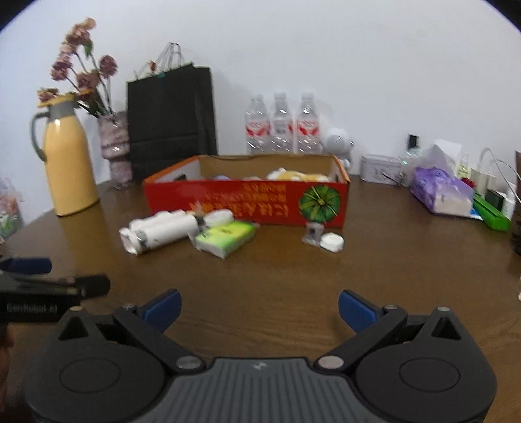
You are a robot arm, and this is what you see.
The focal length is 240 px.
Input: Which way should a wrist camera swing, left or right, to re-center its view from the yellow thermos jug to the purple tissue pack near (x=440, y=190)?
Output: Right
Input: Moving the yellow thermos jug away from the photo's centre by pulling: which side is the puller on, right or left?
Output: Left
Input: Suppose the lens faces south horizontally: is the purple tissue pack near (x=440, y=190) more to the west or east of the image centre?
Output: West
